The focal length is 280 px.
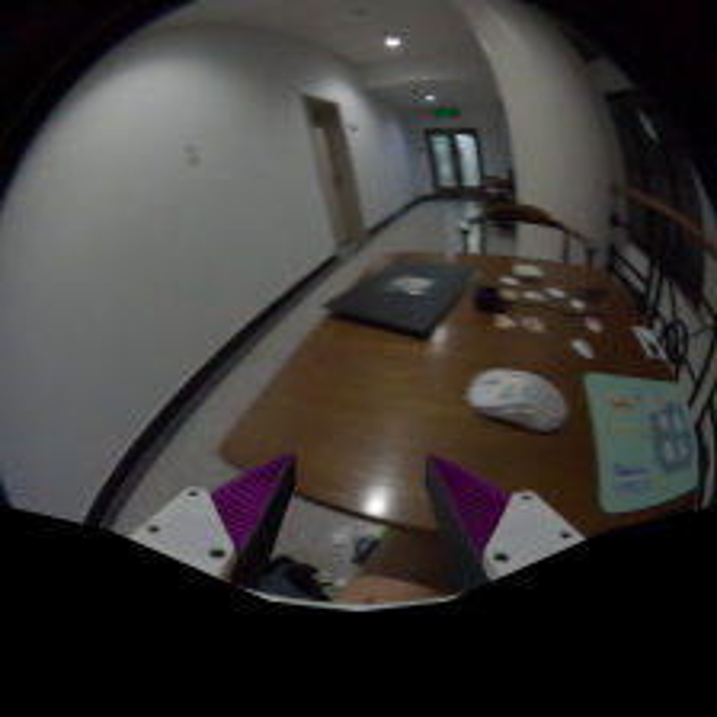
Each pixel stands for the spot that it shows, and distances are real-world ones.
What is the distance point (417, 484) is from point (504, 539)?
0.625 ft

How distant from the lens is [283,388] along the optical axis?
40.1 cm

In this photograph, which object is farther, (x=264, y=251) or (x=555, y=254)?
(x=264, y=251)

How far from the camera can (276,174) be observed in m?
2.010

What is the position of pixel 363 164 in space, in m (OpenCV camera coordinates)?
(0.064, -2.885, 3.472)

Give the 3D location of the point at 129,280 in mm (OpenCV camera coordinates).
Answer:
(-1275, -431, 1104)

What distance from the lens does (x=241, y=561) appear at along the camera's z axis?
0.065 m

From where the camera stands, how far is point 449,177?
5.481 m

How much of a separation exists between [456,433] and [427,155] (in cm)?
724.9

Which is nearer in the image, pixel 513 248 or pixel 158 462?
pixel 158 462

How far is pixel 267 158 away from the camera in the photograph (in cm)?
184.8

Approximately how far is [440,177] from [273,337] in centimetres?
607.9

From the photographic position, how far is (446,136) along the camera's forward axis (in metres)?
4.764

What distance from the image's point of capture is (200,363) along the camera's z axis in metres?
1.684

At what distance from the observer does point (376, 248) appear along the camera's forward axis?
3474 millimetres

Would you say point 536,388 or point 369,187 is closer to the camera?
point 536,388

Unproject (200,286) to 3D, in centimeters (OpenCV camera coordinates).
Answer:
(-105.1, -47.1, 159.8)

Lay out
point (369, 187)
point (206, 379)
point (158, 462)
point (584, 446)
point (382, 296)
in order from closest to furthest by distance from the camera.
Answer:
point (584, 446), point (382, 296), point (158, 462), point (206, 379), point (369, 187)

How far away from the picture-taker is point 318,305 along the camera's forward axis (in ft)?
7.860

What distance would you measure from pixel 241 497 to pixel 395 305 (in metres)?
0.459

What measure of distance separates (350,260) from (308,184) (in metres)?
1.085

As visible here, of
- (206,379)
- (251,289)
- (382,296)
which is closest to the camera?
(382,296)

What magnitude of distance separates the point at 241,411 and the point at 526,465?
153.1 cm
